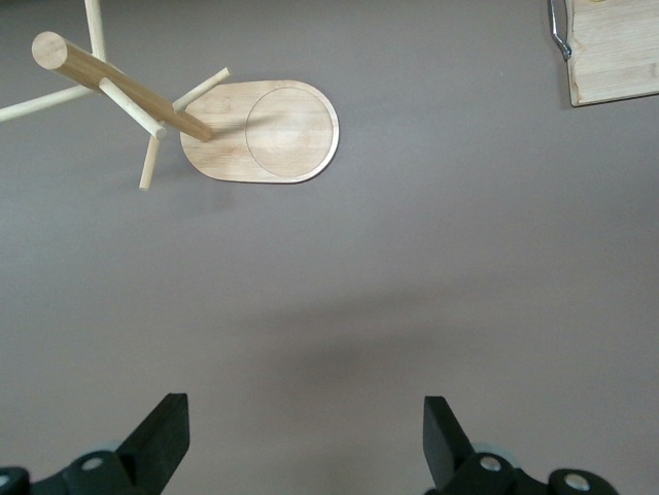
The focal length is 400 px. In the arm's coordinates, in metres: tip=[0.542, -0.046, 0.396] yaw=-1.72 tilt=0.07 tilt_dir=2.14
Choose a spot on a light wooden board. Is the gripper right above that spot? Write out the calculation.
Light wooden board: at (275, 128)
Where the gripper would land: (339, 258)
Error right in the image ≈ -0.086 m
Error up in the image ≈ 0.179 m
Image right, in the arm's axes = (cos(yaw), sin(yaw)) = (cos(-1.72), sin(-1.72)) = (-0.149, -0.989)
Image up, in the arm's axes = (-sin(yaw), cos(yaw)) = (0.989, -0.149)
Move = error right * image right + error up * image up = -0.086 * (-0.149, -0.989) + 0.179 * (0.989, -0.149) = (0.190, 0.058) m
New position = tip + move = (0.542, -0.046) + (0.190, 0.058) = (0.732, 0.012) m
Distance to move = sqrt(0.190^2 + 0.058^2) = 0.199 m
Lined up (within 0.02 m)? 0.199 >= 0.02, so no
